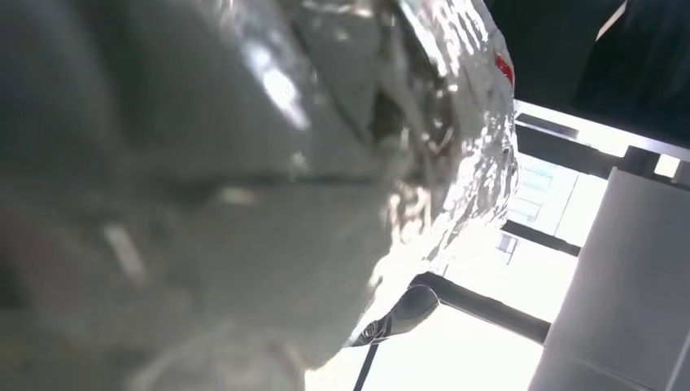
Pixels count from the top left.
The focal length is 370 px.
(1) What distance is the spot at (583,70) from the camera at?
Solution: approx. 12.5 in
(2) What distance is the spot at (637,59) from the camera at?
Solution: approx. 12.0 in
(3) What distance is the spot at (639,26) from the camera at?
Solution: approx. 11.8 in
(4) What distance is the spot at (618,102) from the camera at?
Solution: approx. 12.3 in
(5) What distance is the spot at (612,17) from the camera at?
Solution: approx. 12.0 in
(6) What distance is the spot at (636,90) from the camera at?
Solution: approx. 12.1 in
